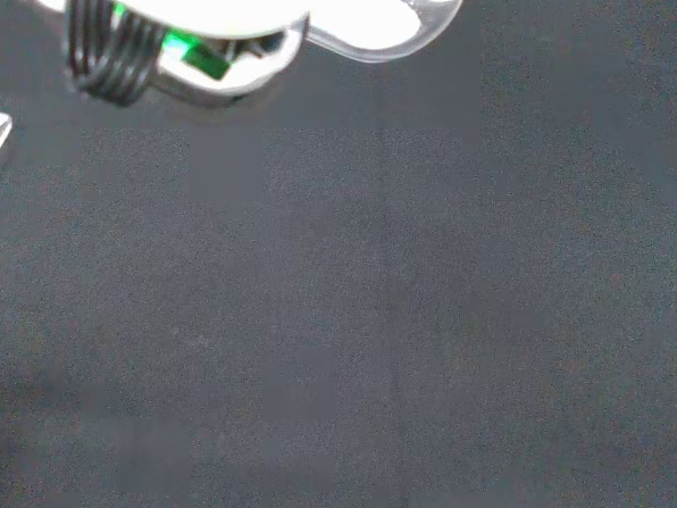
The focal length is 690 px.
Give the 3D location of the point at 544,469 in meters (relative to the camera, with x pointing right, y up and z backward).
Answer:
(0.101, -0.106, -0.343)

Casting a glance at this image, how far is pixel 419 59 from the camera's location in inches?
22.00

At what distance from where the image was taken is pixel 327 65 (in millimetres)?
520

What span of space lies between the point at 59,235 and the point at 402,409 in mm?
197

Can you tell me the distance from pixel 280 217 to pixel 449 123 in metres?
0.17

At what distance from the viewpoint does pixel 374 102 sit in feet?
1.66

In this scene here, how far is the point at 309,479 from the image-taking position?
1.016 ft

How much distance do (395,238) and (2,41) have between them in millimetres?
278

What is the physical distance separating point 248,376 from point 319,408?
0.04 metres

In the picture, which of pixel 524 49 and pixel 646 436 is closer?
pixel 646 436

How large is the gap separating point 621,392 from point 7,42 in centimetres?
42.7

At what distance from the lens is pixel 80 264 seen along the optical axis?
0.35 metres

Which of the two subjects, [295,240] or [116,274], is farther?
[295,240]

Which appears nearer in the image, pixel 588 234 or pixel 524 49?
pixel 588 234

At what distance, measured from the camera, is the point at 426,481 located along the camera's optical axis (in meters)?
0.32

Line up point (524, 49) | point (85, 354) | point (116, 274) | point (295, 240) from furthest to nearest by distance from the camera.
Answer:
1. point (524, 49)
2. point (295, 240)
3. point (116, 274)
4. point (85, 354)

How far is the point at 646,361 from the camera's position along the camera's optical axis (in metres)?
0.41

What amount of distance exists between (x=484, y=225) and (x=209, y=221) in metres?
0.18

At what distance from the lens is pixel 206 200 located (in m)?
0.40

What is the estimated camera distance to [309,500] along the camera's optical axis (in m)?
0.30

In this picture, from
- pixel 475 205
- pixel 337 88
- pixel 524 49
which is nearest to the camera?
pixel 475 205

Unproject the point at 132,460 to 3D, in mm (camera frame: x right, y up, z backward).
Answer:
(-87, -88, -296)

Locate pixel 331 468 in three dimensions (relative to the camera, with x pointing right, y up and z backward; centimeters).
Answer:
(-0.3, -9.8, -31.6)
